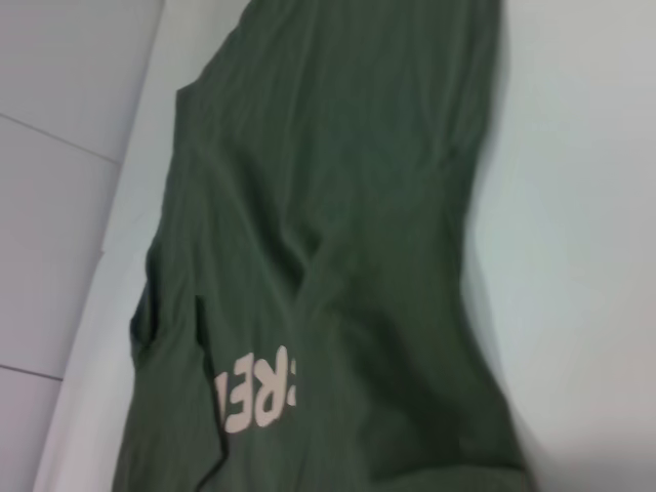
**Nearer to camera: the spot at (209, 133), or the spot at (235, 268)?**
spot at (235, 268)

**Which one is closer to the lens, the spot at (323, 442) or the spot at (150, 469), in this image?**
spot at (323, 442)

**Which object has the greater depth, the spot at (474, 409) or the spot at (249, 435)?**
spot at (249, 435)

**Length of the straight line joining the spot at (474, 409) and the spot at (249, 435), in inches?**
7.5

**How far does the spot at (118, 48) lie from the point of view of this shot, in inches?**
47.6

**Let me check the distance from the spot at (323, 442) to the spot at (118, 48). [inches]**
42.9

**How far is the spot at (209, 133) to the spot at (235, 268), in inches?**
9.7

